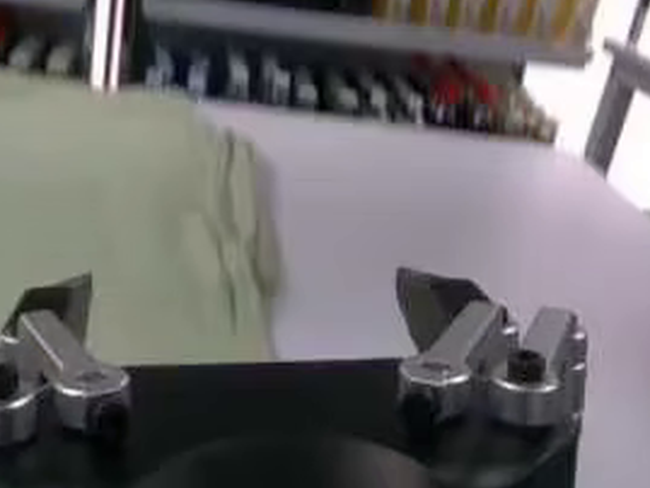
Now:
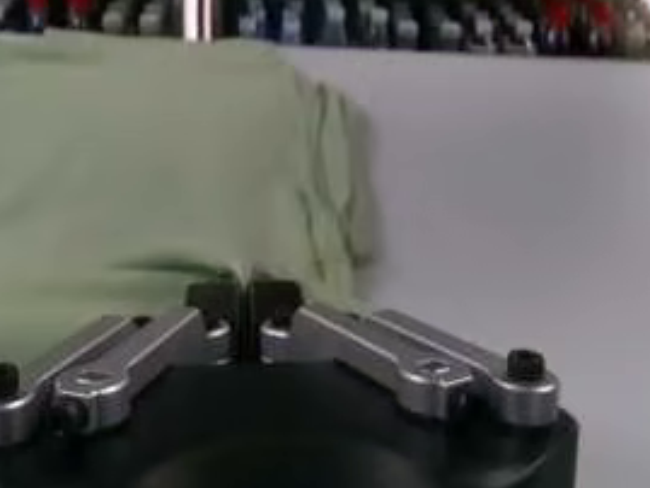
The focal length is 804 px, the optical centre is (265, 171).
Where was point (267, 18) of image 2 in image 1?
[173, 71]
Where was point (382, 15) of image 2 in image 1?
[285, 79]
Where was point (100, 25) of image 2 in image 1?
[7, 63]
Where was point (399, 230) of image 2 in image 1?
[295, 275]
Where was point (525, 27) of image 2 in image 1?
[416, 102]
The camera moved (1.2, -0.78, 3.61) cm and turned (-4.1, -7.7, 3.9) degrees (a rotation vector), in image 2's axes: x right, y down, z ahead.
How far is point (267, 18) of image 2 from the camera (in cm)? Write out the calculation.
Match in image 1: (173, 71)
Lens distortion: small
Corrected for the turn = (173, 71) rotated by (4.1, 7.7, -3.9) degrees = (272, 16)
Parallax in x = 272 - 267 = 5 px, too small to triangulate
Depth: about 156.5 cm
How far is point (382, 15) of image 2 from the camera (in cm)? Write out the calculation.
Match in image 1: (285, 79)
Lens distortion: small
Corrected for the turn = (285, 79) rotated by (4.1, 7.7, -3.9) degrees = (386, 14)
Parallax in x = 386 - 382 = 4 px, too small to triangulate
Depth: about 147.4 cm
